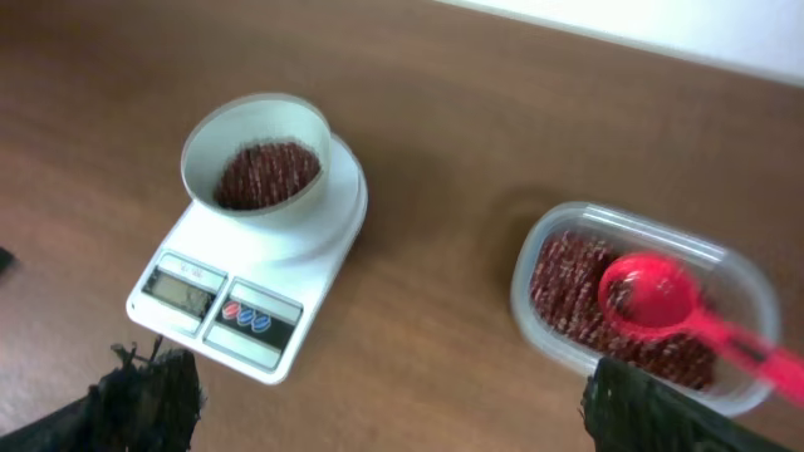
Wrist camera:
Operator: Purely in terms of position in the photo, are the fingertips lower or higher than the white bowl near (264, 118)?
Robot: Lower.
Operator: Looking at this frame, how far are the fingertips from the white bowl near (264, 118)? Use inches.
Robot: 12.9 in.
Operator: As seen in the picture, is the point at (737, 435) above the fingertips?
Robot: No.
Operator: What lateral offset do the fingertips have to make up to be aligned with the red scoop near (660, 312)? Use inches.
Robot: 7.3 in to the right.
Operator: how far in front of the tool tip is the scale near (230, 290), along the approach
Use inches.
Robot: 8.5 in.
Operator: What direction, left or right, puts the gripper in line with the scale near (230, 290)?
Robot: Left.
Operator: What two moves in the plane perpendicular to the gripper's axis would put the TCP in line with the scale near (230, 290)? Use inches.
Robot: 5.6 in to the left; 4.8 in down.
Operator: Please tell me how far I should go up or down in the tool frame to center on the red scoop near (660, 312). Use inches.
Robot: 4.2 in down.
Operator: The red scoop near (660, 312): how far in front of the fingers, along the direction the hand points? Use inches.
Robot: 6.6 in.
